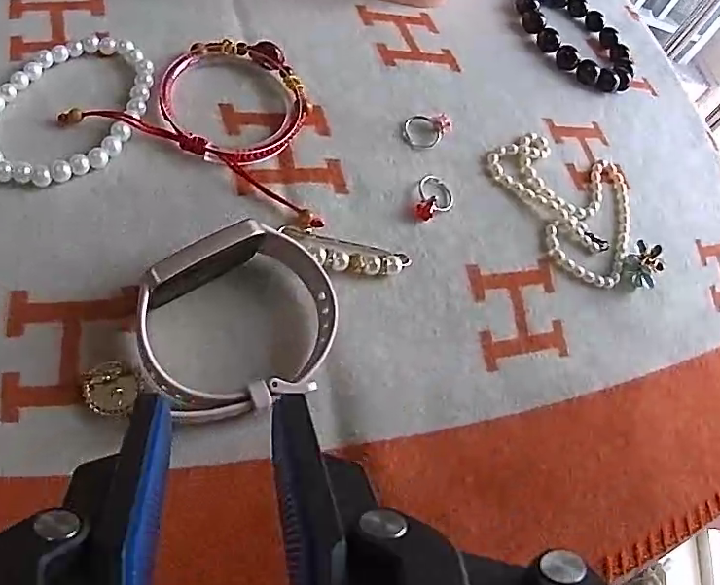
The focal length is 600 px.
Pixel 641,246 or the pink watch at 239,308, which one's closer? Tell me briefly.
The closer one is the pink watch at 239,308.

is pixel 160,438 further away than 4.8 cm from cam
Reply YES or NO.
YES

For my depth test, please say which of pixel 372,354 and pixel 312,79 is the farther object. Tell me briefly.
Pixel 312,79 is further.

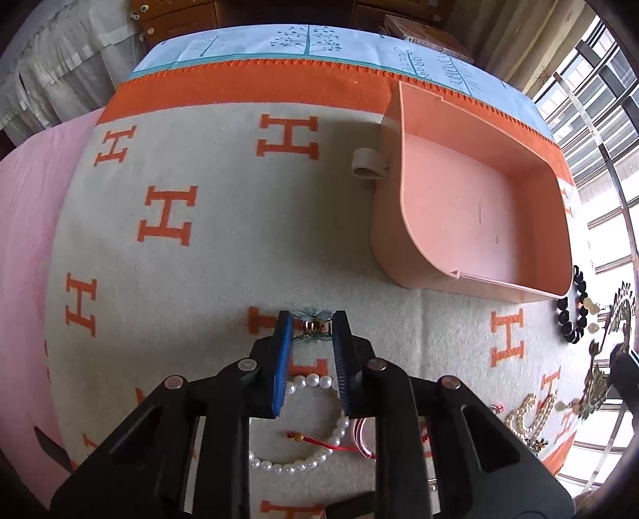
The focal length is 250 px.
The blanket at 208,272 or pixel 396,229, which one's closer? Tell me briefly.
The closer one is pixel 396,229.

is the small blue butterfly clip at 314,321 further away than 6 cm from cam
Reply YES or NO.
YES

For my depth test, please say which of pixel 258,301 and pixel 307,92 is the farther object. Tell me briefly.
Pixel 307,92 is further.

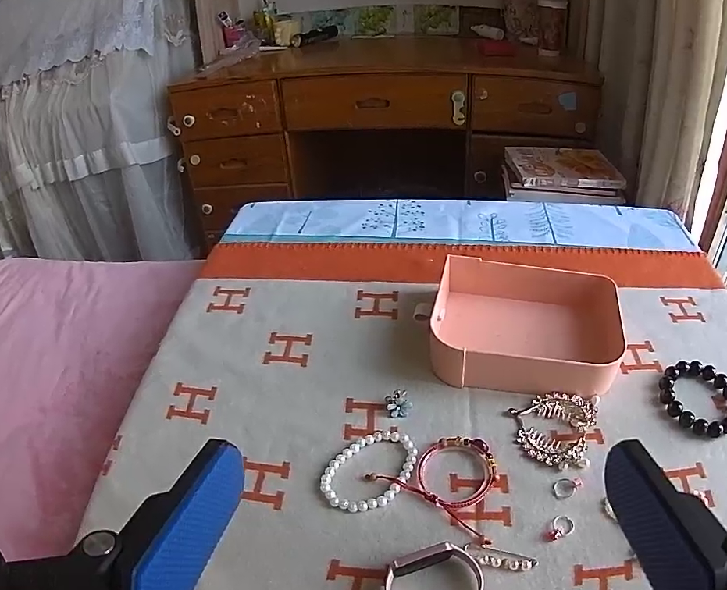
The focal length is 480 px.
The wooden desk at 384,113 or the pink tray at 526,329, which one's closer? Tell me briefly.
The closer one is the pink tray.

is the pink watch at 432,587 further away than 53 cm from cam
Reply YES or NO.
NO

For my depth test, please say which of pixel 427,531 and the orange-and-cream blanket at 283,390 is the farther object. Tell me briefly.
The orange-and-cream blanket at 283,390 is further.

